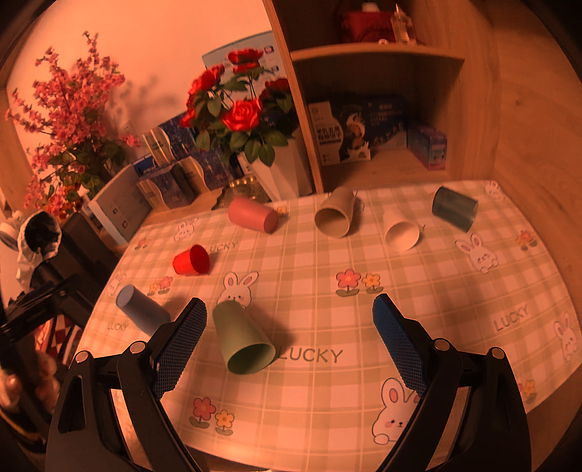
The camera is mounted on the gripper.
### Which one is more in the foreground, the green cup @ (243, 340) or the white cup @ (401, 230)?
the green cup

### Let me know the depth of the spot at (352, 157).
around 692 millimetres

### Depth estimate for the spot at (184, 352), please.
around 84 millimetres

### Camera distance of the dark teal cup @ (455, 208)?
around 349 millimetres

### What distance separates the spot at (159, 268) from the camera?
around 525 millimetres

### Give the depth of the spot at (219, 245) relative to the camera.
around 521 millimetres

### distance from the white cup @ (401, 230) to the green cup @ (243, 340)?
around 329 millimetres

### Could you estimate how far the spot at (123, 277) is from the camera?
around 545 millimetres

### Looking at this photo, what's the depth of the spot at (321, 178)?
around 535 millimetres

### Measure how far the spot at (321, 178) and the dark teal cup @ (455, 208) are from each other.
around 321 millimetres

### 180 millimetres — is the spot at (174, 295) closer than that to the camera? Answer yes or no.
no

